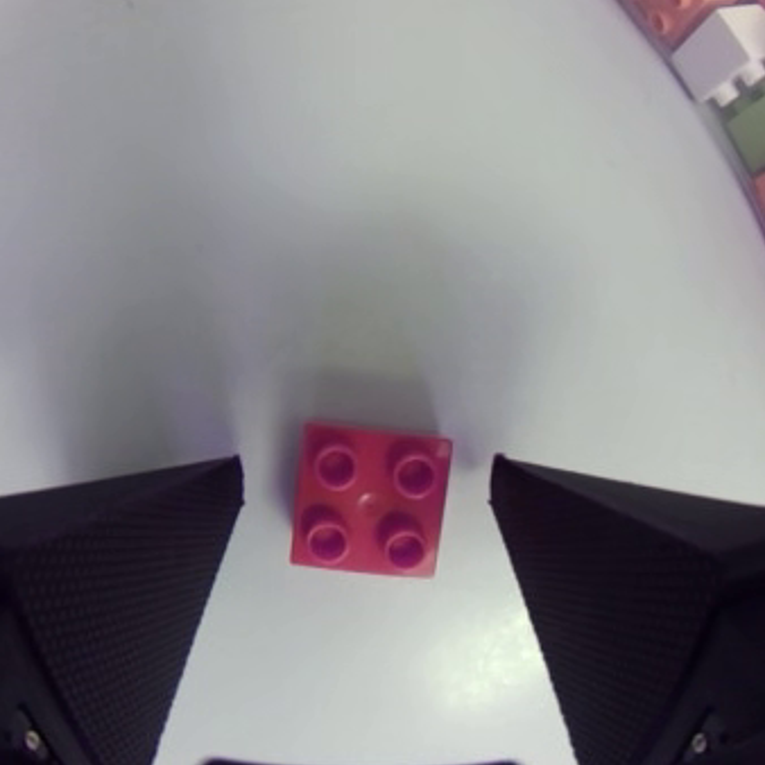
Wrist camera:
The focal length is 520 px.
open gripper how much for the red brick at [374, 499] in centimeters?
~3.2 cm
